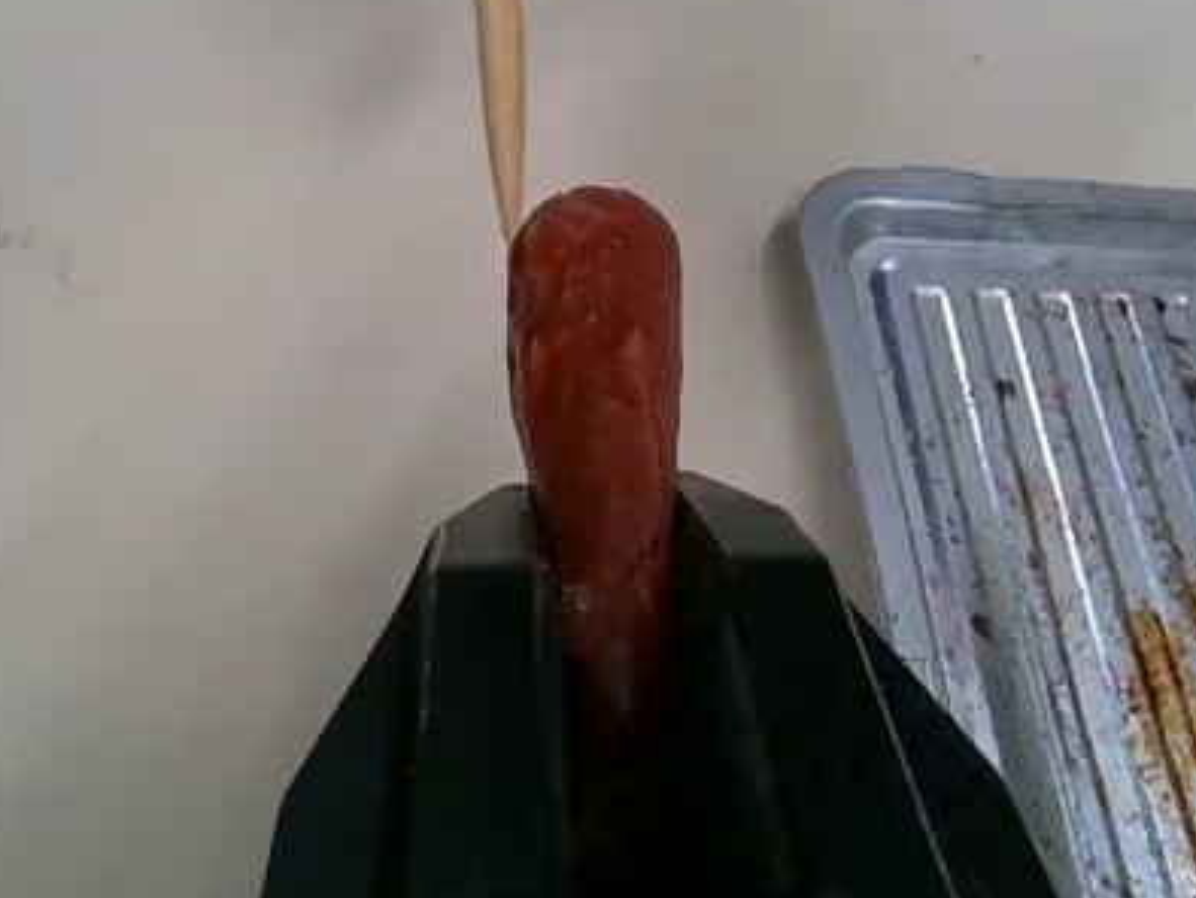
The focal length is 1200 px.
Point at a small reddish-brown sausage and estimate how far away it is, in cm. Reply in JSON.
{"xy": [593, 265], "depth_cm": 8.4}
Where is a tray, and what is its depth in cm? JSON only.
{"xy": [1191, 450], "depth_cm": 21.5}
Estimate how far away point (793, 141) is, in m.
0.245
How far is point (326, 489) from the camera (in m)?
0.190
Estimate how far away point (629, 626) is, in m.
0.078
